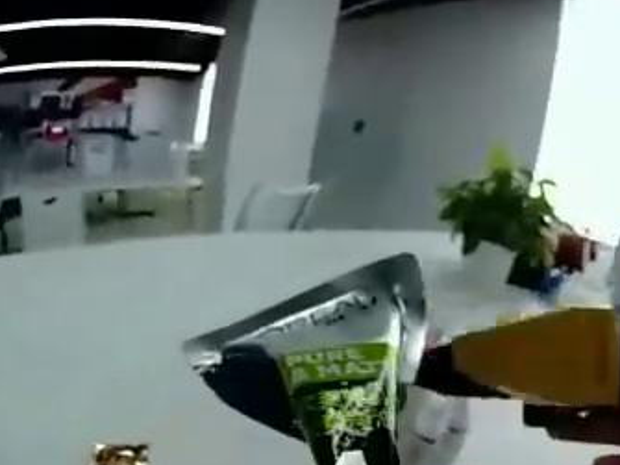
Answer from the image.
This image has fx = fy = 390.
nearer the camera, the green tube at [337, 389] or the table at [41, 389]: The green tube.
the spot at [385, 108] observed depth: 3.18 m.
the spot at [180, 249] distance from viewpoint: 1.04 m.
closer one (the spot at [513, 150], the spot at [215, 108]): The spot at [513, 150].
the spot at [445, 112] camera distance: 2.76 m.
distance from the green tube at [337, 389] to the spot at [445, 112]: 3.00 m.
